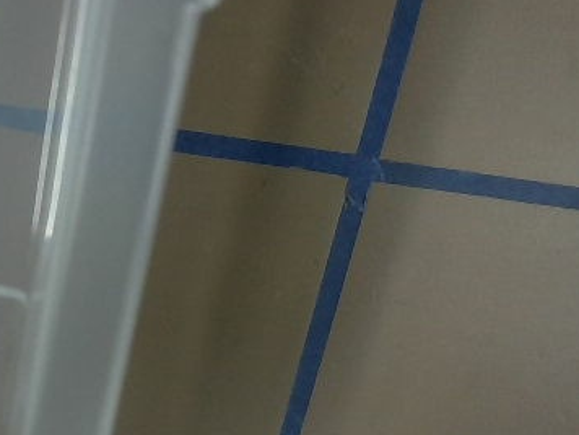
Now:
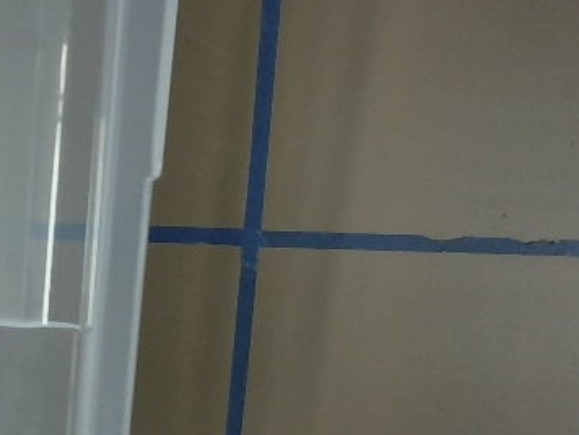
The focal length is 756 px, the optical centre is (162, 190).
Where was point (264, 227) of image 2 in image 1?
[384, 155]
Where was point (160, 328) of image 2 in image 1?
[223, 271]
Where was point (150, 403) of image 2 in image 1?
[197, 362]
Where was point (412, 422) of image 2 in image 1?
[525, 422]
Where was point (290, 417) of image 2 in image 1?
[372, 400]
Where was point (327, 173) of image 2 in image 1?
[486, 90]
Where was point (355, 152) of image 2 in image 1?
[531, 65]
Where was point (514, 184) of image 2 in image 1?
out of view
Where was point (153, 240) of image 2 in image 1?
[231, 155]
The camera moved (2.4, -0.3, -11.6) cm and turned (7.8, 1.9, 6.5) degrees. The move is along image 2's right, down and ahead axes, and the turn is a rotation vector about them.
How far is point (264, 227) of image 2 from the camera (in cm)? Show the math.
In image 1: (384, 155)
Lens distortion: small
With the camera's turn undone = (384, 155) rotated by (-7.8, -1.9, -6.5) degrees = (358, 234)
Parallax in x = 358 - 264 = 94 px
Pixels from centre = 358 - 162 = 196 px
Depth = (focal length · move right - pixels from centre · move ahead) / parallax = (756 · 2.4 - 196 · (-11.6)) / 94 = (1814.4 - (-2273.6)) / 94 = 4088 / 94 = 43.5 cm
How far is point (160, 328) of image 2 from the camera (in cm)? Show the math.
In image 1: (223, 271)
Lens distortion: small
With the camera's turn undone = (223, 271) rotated by (-7.8, -1.9, -6.5) degrees = (214, 371)
Parallax in x = 214 - 160 = 54 px
Pixels from centre = 214 - 162 = 52 px
Depth = (focal length · move right - pixels from centre · move ahead) / parallax = (756 · 2.4 - 52 · (-11.6)) / 54 = (1814.4 - (-603.2)) / 54 = 2417.6 / 54 = 44.8 cm
